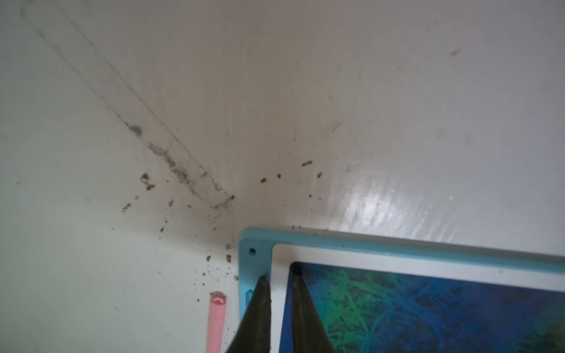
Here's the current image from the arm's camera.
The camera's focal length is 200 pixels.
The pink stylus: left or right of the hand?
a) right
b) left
b
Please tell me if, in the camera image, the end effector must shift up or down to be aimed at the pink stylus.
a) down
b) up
a
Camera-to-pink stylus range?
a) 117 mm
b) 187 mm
a
